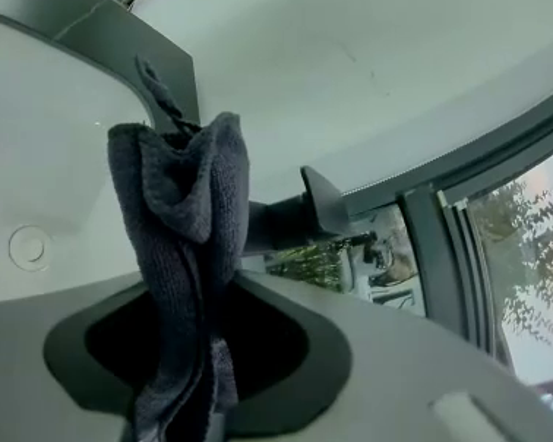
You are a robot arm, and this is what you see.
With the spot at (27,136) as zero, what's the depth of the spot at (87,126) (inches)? about 2.3 in
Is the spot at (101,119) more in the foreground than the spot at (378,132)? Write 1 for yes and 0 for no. 1
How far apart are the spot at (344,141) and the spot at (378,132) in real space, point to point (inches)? about 1.7 in
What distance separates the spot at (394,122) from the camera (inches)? about 9.8 in
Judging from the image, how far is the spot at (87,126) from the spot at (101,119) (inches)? about 0.9 in
